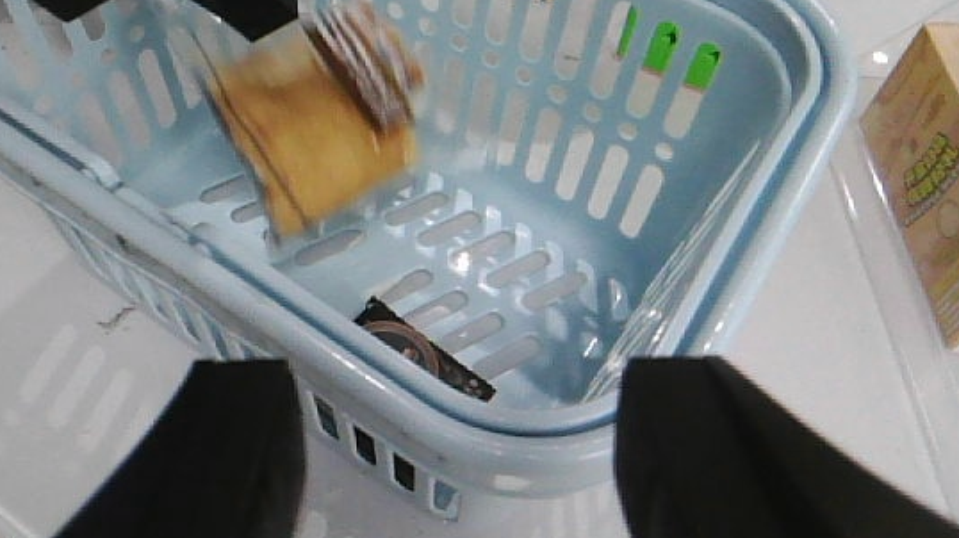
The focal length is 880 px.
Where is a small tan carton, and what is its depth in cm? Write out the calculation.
Position in the image: (936, 123)
Edges: (937, 24), (937, 321)
Apparent span = 321 - 24 = 297 px
Real span ≈ 15.8 cm
Depth = focal length * real span / apparent span = 880 * 15.8 / 297 = 46.8 cm
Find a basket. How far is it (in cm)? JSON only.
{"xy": [635, 102], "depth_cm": 40.2}
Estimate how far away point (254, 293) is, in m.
0.239
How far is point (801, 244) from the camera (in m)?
0.493
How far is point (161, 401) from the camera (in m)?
0.414
